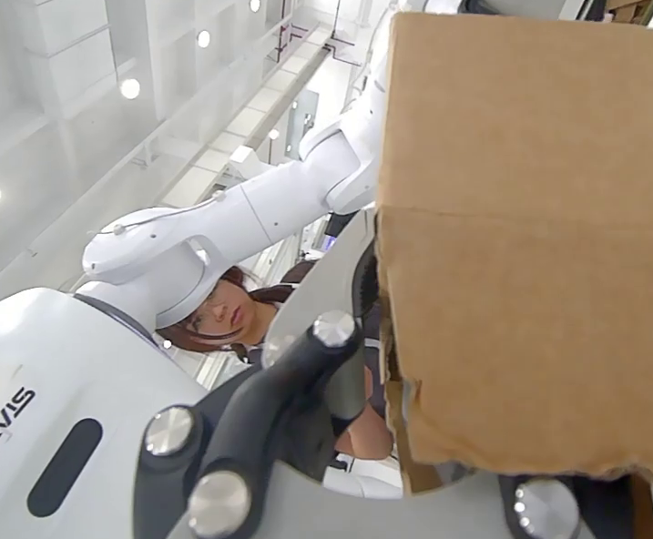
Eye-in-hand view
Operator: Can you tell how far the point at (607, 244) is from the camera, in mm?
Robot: Its depth is about 67 millimeters.
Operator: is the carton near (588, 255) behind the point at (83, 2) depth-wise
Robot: no
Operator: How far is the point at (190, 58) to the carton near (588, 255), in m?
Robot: Looks like 6.726 meters.
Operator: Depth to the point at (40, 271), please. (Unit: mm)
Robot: Close to 5033 millimeters.
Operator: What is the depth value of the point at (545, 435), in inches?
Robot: 2.4 inches.
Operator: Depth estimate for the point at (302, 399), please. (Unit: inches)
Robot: Approximately 3.2 inches.
